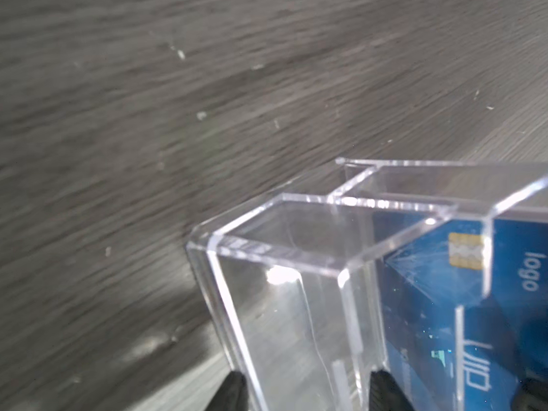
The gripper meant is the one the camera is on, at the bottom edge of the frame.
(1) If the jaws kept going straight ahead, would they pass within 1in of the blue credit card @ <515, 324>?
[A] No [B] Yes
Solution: [A] No
